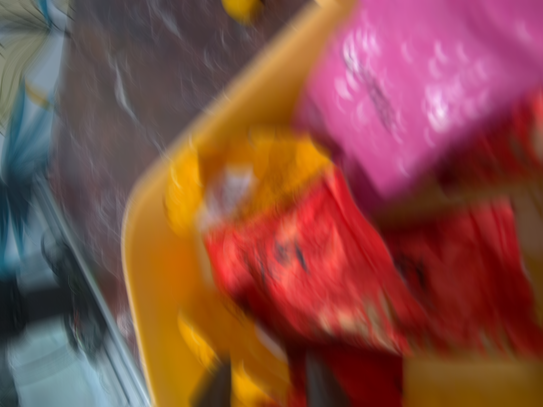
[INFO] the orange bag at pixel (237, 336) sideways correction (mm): left by 14
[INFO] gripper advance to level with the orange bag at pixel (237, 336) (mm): 19
